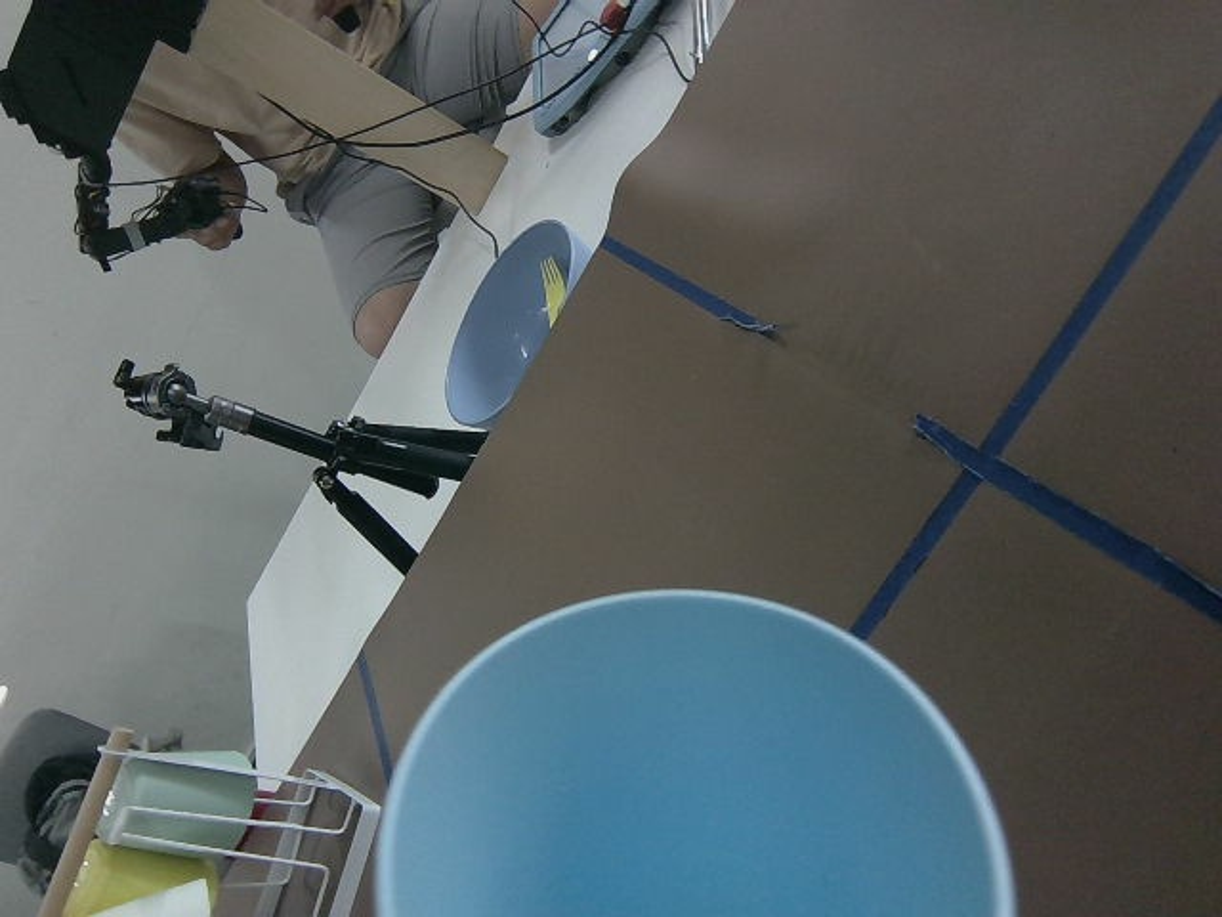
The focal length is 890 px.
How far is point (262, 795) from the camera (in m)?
0.73
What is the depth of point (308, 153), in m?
1.51
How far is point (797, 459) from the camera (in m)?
0.43
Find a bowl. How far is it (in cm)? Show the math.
Location: (506, 323)
Edge pixels: (455, 419), (559, 224)
Size in the image = √((559 − 455)² + (419 − 224)²) = 221 px
Physical size ≈ 19.7 cm
Distance from the camera = focal length × physical size / size in the image = 890 × 19.7 / 221 = 79.3 cm
